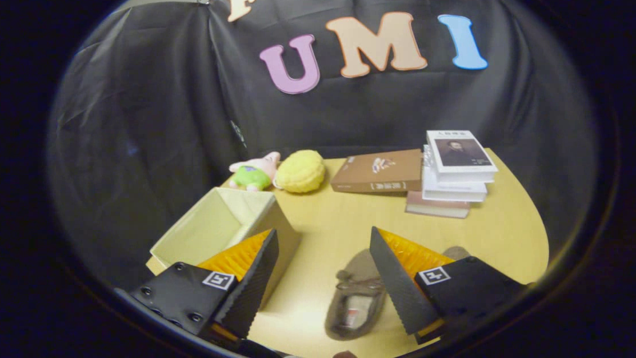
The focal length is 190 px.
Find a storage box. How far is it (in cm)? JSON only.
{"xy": [233, 214], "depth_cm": 44.0}
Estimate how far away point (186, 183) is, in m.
0.66
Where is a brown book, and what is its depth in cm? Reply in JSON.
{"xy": [386, 171], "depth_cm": 50.9}
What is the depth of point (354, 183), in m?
0.51
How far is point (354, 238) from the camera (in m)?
0.39
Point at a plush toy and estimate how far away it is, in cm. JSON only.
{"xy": [299, 175], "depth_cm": 55.4}
